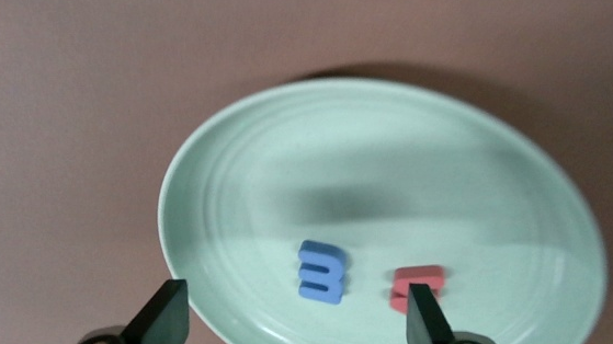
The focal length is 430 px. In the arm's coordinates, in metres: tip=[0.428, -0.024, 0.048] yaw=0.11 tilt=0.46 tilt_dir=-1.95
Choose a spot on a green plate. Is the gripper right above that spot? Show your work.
Green plate: pixel (395, 173)
Where the gripper would land: (328, 221)
Gap right in the image ~ 0.031 m
Gap up in the image ~ 0.033 m
Image right, in the arm's axes = (cos(yaw), sin(yaw)) = (cos(0.11), sin(0.11)) = (0.994, 0.110)
Image up, in the arm's axes = (-sin(yaw), cos(yaw)) = (-0.110, 0.994)
Move = gap right * image right + gap up * image up = 0.031 * (0.994, 0.110) + 0.033 * (-0.110, 0.994) = (0.027, 0.036) m
Goal = tip + move = (0.428, -0.024) + (0.027, 0.036) = (0.455, 0.012) m
Length of the move = sqrt(0.027**2 + 0.036**2) = 0.045 m
Lined up (within 0.02 m)? 0.045 >= 0.02, so no
